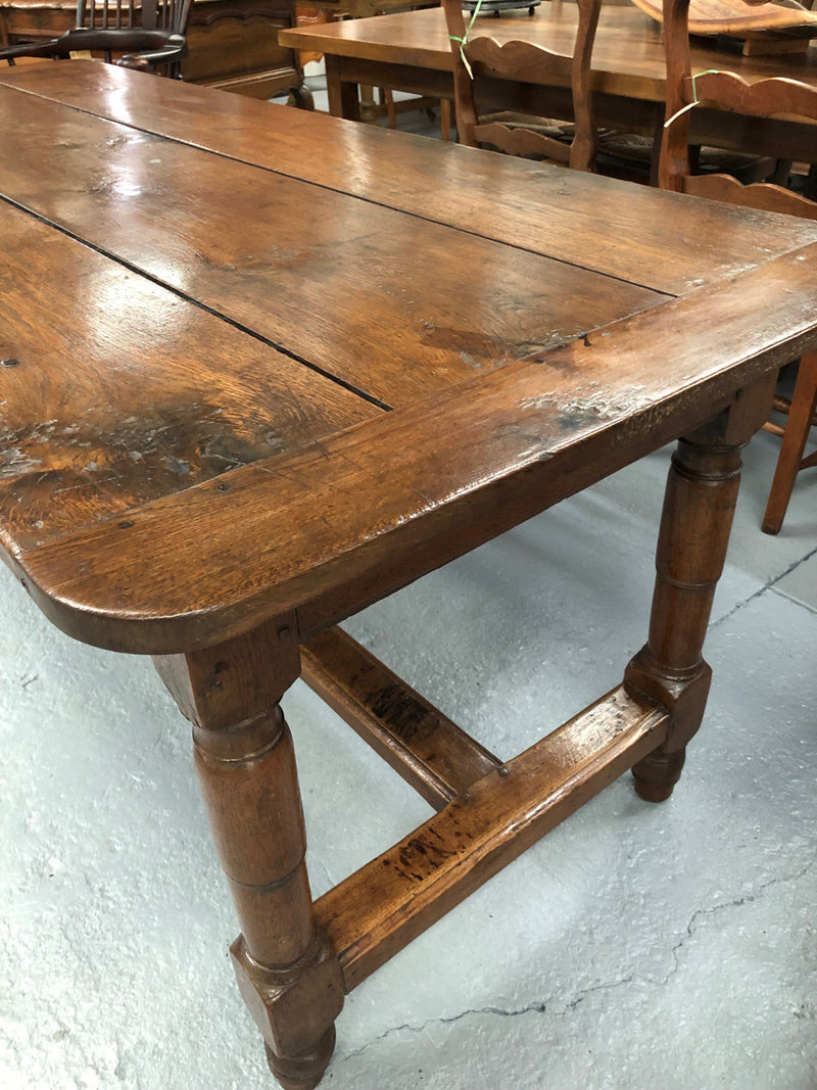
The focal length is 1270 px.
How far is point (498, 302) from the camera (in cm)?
149.8
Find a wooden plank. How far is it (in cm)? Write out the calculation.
Position in the image: (482, 831)
Endpoints: (335, 945), (655, 706)
Span in pixels = sqrt((655 - 335)**2 + (945 - 706)**2) = 399 px
Actual span ~ 52.0 cm
Distance from the camera = focal length * actual span / span in pixels = 1270 * 52.0 / 399 = 165.5 cm
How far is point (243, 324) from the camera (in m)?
1.49
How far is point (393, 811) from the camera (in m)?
1.98
